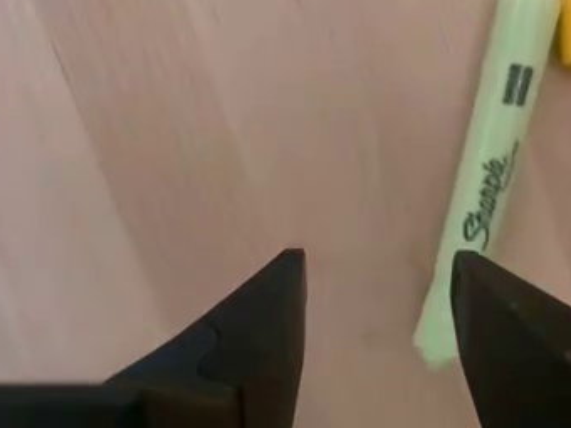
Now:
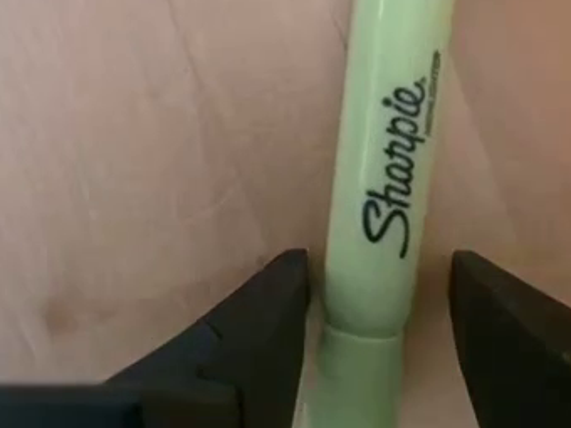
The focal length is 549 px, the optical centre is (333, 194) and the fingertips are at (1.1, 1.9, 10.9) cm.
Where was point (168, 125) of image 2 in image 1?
[359, 160]
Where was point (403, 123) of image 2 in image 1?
[492, 179]
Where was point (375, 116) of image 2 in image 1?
[477, 173]
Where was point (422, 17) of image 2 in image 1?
[510, 123]
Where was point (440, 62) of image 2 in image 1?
[518, 148]
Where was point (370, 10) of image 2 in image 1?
[482, 114]
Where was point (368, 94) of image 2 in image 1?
[475, 160]
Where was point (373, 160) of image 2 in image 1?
[473, 196]
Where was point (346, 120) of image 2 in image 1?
[460, 172]
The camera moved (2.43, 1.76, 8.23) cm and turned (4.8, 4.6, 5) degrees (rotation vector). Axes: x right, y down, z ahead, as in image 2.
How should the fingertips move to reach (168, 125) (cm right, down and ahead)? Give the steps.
Same point in image 1: (359, 160)
Lens distortion: small
Corrected for the turn = (359, 160) rotated by (-4.8, -4.6, -5) degrees = (314, 206)
Parallax in x = 314 - 168 = 146 px
Pixels from centre = 314 - 333 = -19 px
Depth = (focal length * move right - pixels from centre * move ahead) / parallax = (549 * 2.43 - (-19) * 8.23) / 146 = (1334.07 - (-156.37)) / 146 = 1490.44 / 146 = 10.2 cm
Right of the camera = (x - centre x) * depth / focal length = (168 - 333) * 10.2 / 549 = -3.1 cm
Down from the camera = (y - centre y) * depth / focal length = (125 - 194) * 10.2 / 549 = -1.3 cm
From the fingertips = (right, down, depth) - fingertips = (-3.1, -1.3, 10.2) - (1.1, 1.9, 10.9) = (-4.2, -3.2, -0.7) cm
Is that point where the fingertips would close? no
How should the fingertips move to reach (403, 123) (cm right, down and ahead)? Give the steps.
Same point in image 1: (492, 179)
Lens distortion: small
Corrected for the turn = (492, 179) rotated by (-4.8, -4.6, -5) degrees = (445, 213)
Parallax in y = 213 - 123 = 90 px
Pixels from centre = 213 - 194 = 19 px
Depth = (focal length * move down - pixels from centre * move ahead) / parallax = (549 * 1.76 - 19 * 8.23) / 90 = (966.24 - 156.37) / 90 = 809.87 / 90 = 9.0 cm
Right of the camera = (x - centre x) * depth / focal length = (403 - 333) * 9.0 / 549 = 1.1 cm
Down from the camera = (y - centre y) * depth / focal length = (123 - 194) * 9.0 / 549 = -1.2 cm
From the fingertips = (right, down, depth) - fingertips = (1.1, -1.2, 9.0) - (1.1, 1.9, 10.9) = (0.0, -3.1, -1.9) cm
Is that point where the fingertips would close? no
